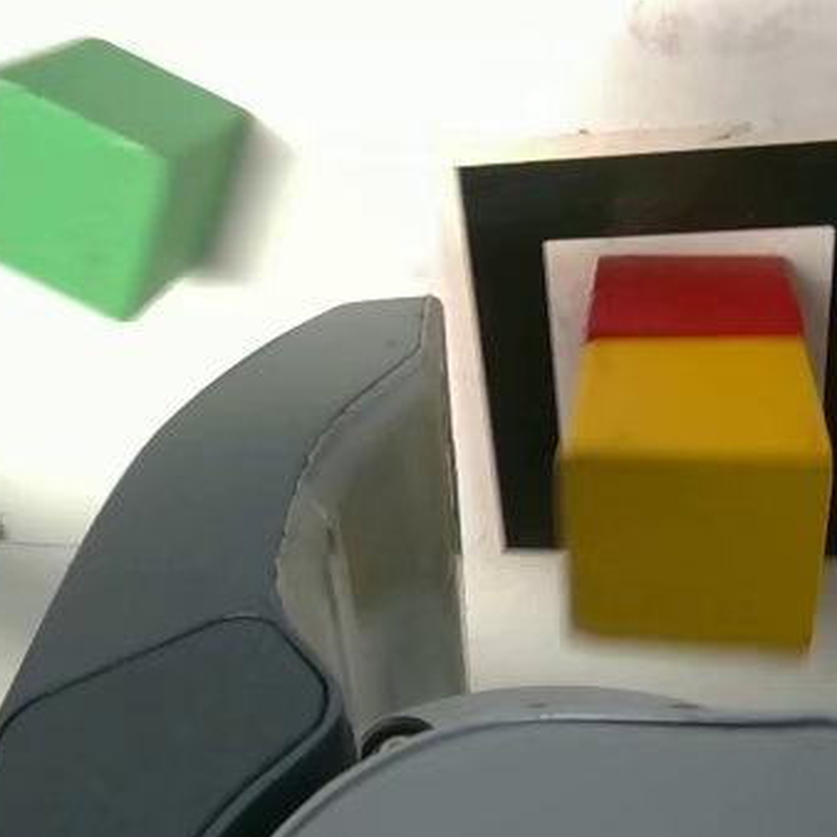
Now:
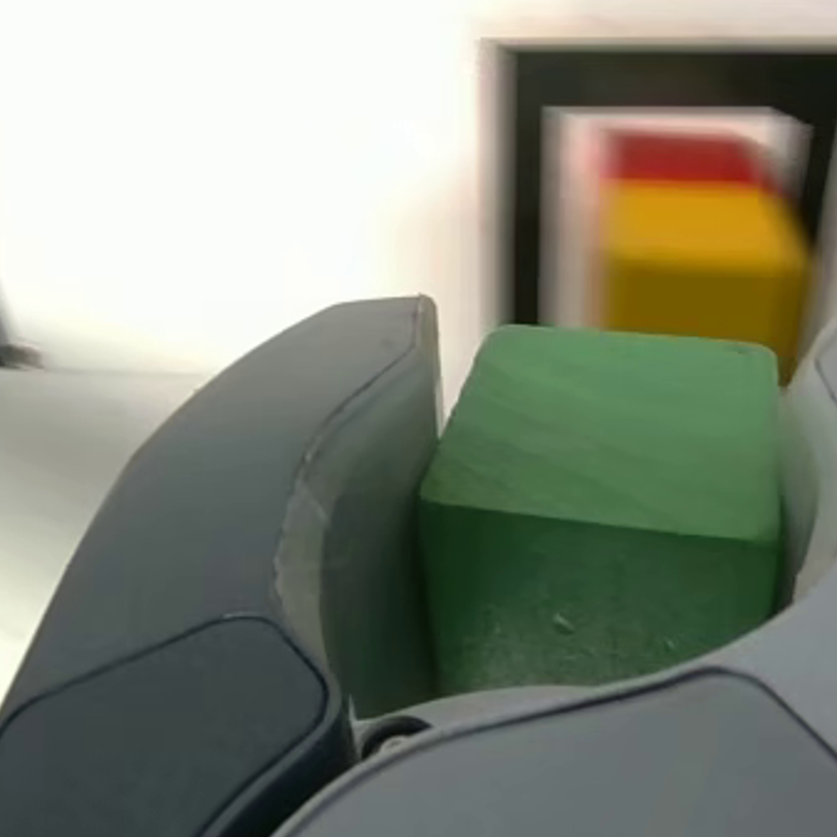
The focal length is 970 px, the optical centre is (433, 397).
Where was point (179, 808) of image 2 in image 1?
on the gripper
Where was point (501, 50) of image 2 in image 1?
[458, 172]
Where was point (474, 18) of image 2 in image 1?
[422, 138]
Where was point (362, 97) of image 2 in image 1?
[306, 236]
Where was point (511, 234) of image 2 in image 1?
[497, 382]
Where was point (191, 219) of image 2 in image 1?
[139, 379]
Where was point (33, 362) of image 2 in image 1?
out of view
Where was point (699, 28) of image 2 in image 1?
[697, 129]
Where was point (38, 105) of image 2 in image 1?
out of view
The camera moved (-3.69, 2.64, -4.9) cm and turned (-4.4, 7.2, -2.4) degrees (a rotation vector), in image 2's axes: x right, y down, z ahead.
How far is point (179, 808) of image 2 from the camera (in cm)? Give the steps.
Same point in image 1: it moves with the camera, so can't triangulate
Estimated depth ≈ 6.2 cm
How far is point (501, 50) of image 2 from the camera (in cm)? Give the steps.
Same point in image 1: (458, 172)
Lens distortion: small
Corrected for the turn = (458, 172) rotated by (4.4, -7.2, 2.4) degrees = (346, 89)
Disparity in x = 346 - 501 = -155 px
Pixels from centre = 346 - 433 = -87 px
Depth = (focal length × move right - pixels from centre × move ahead) / disparity = (970 × (-3.69) - (-87) × (-4.9)) / (-155) = (-3579.3 - 426.3) / (-155) = -4005.6 / (-155) = 25.8 cm
